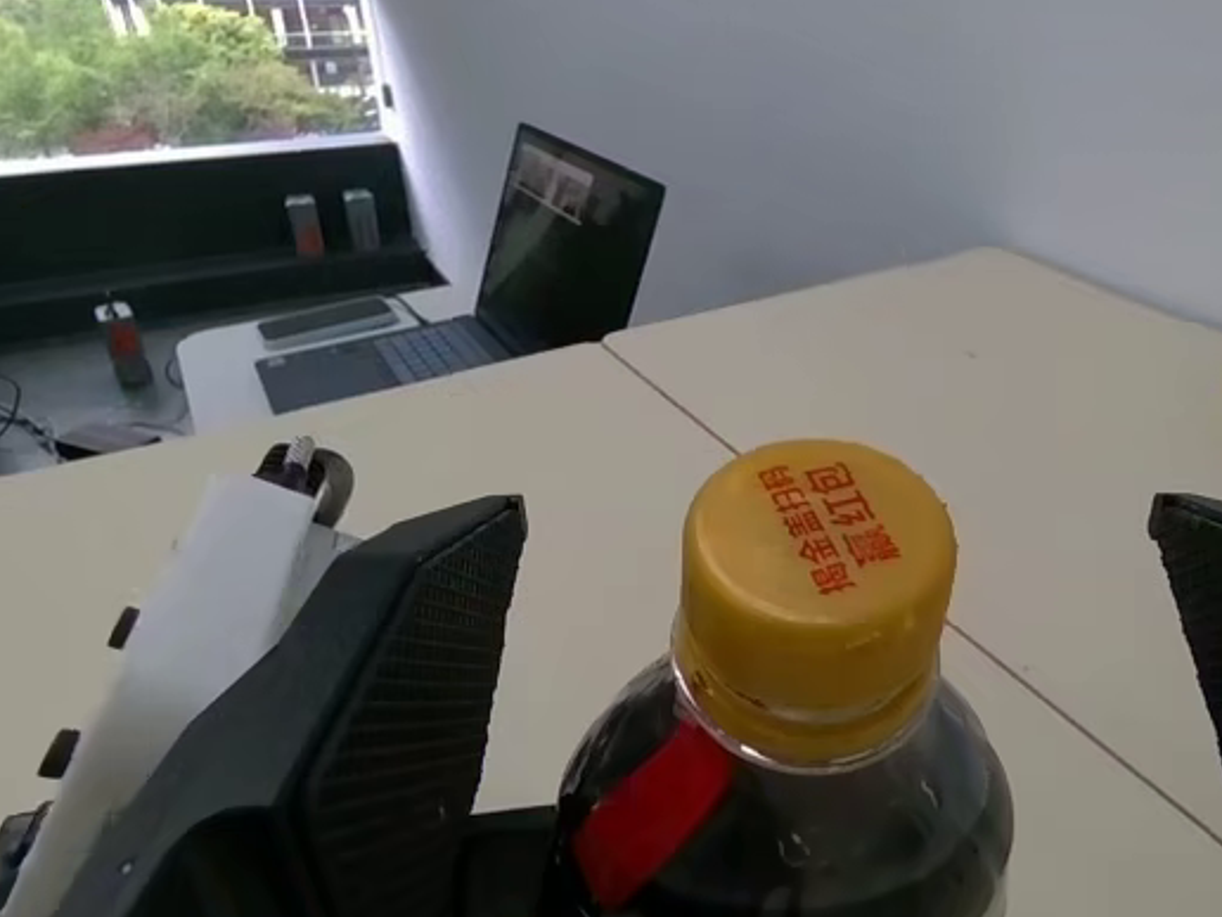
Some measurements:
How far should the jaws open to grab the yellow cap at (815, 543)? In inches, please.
Probably around 0.9 in.
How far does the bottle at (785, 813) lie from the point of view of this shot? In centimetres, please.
Close to 9.3 cm.
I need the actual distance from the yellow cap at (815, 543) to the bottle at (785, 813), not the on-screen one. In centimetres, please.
approx 3.0 cm
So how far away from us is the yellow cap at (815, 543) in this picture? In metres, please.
Approximately 0.083 m.
